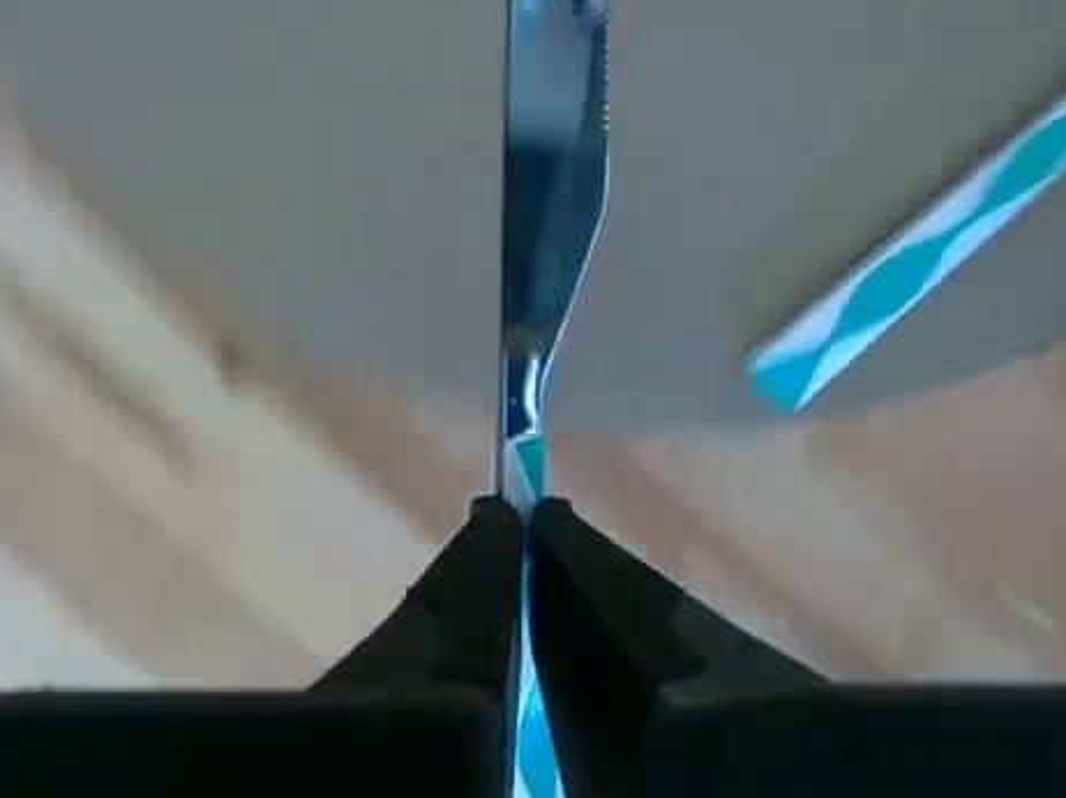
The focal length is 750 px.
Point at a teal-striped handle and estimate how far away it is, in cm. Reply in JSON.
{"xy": [797, 363], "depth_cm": 17.3}
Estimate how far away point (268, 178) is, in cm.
18.1
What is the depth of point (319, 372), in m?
0.192
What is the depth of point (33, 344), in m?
0.202
